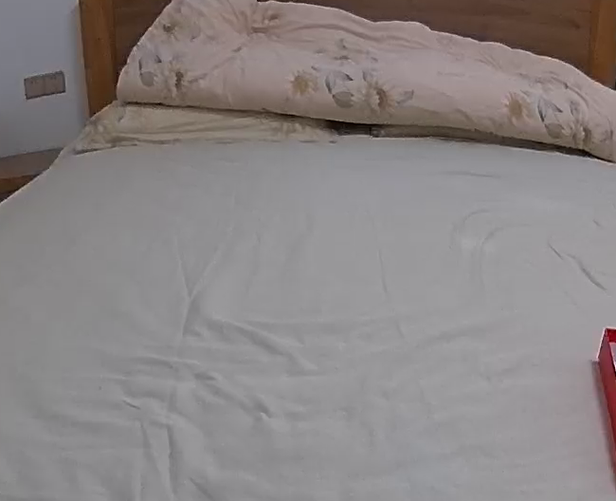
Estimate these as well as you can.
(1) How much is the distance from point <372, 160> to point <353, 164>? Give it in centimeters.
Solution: ~5.8 centimeters
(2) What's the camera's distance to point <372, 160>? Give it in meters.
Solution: Maybe 1.316 meters.
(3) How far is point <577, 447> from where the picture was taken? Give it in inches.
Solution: Its depth is about 17.2 inches.
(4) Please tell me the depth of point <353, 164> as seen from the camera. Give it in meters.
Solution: 1.284 meters from the camera.
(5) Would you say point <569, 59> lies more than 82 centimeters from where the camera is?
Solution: Yes.
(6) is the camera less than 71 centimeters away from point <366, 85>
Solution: No.
